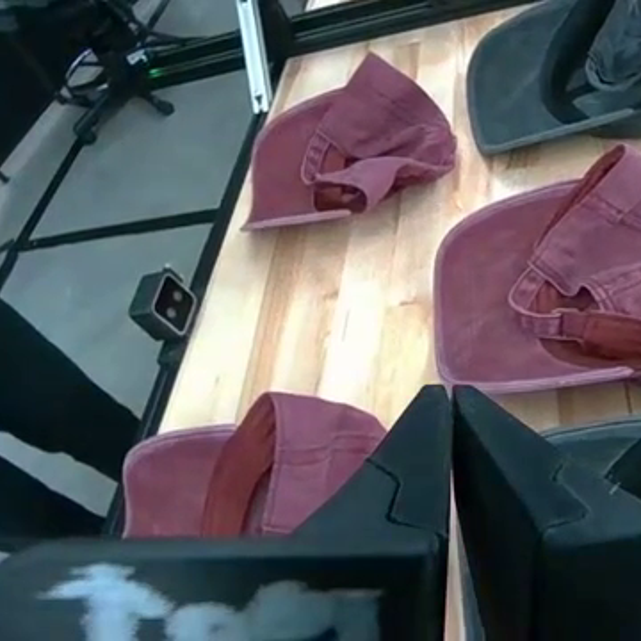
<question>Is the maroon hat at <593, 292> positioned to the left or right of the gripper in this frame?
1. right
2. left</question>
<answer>1. right</answer>
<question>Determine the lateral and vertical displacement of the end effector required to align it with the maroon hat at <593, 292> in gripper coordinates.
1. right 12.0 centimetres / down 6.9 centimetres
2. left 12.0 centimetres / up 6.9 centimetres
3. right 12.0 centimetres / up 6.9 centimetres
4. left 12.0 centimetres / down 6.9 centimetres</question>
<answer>1. right 12.0 centimetres / down 6.9 centimetres</answer>
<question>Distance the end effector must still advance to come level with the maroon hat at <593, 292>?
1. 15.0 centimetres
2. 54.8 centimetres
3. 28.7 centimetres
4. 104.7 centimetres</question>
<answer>3. 28.7 centimetres</answer>
